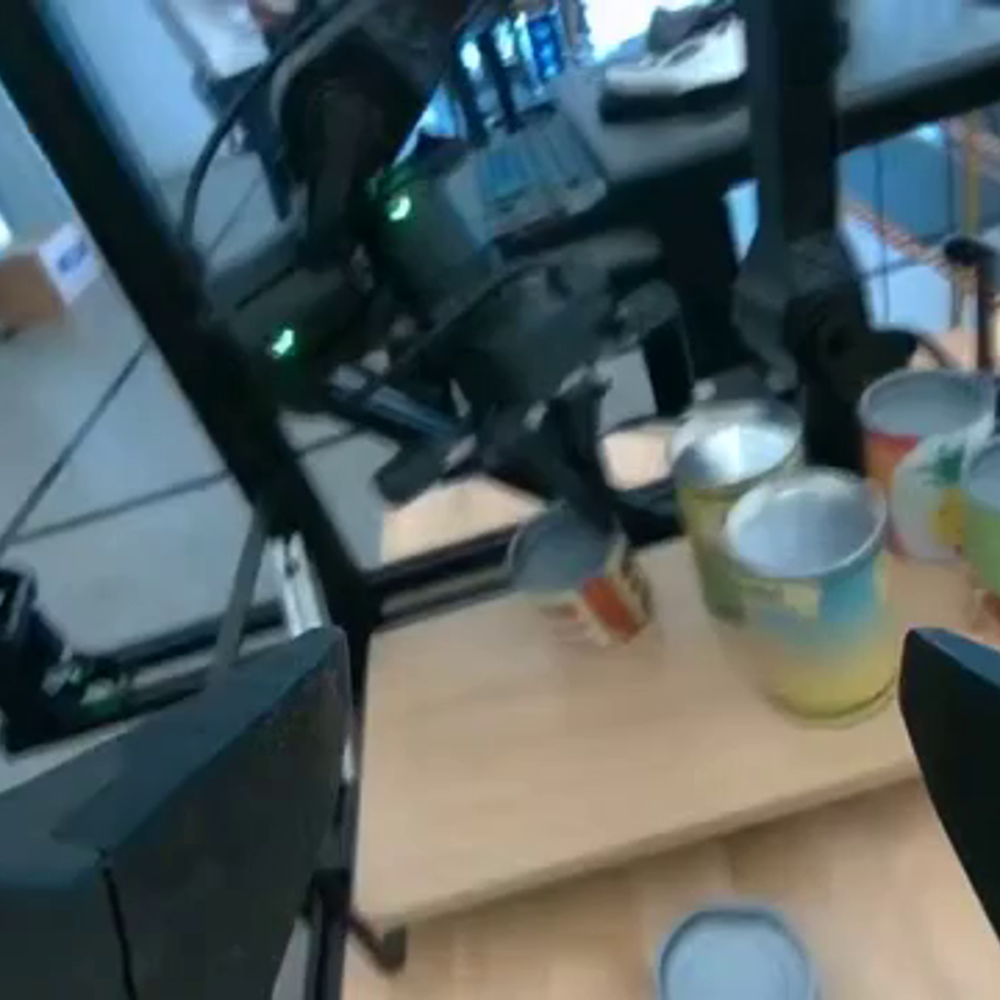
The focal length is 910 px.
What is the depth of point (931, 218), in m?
2.80
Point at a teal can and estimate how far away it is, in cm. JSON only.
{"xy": [729, 954], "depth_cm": 36.7}
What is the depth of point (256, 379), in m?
0.51
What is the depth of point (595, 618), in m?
0.50
